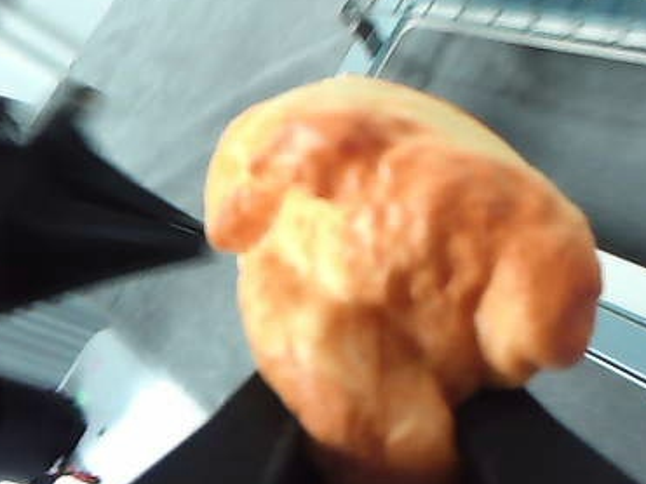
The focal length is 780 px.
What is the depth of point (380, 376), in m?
0.080
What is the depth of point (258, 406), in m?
0.088
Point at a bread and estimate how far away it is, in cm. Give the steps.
Position in the image: (387, 263)
Endpoints: (218, 143), (496, 386)
Size in pixels = sqrt((496 - 218)^2 + (386 - 143)^2) = 369 px
Actual size: about 4.3 cm
Depth = focal length * actual size / size in pixels = 780 * 4.3 / 369 = 9.1 cm
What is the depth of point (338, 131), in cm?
8.9
